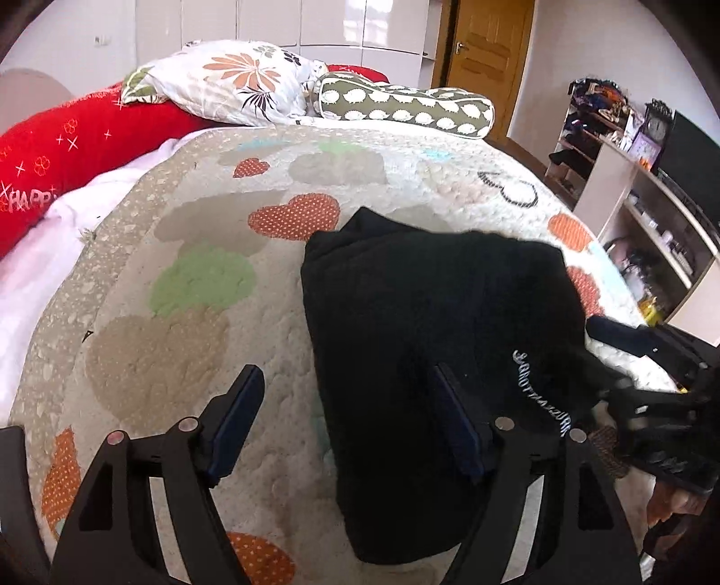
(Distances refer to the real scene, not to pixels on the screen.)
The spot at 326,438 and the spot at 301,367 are 45 mm apart.
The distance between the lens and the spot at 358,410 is 116 mm.
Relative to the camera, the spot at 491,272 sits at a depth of 155 mm.
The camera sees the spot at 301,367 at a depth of 160 mm.
